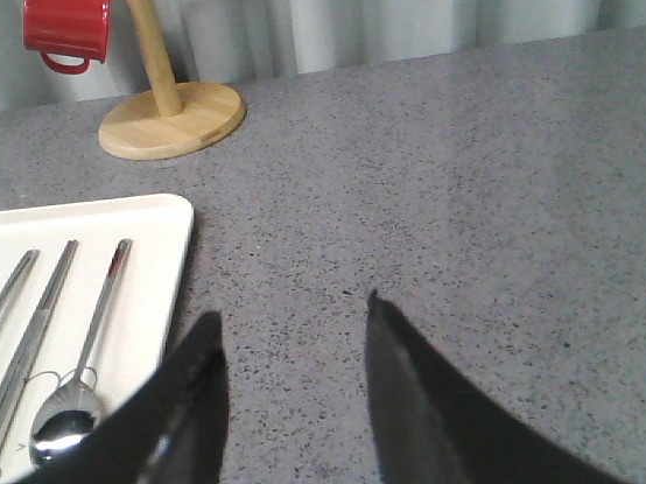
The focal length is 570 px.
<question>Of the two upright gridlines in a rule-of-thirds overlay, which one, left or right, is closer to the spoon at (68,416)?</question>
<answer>left</answer>
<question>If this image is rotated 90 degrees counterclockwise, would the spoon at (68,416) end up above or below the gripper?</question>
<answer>below</answer>
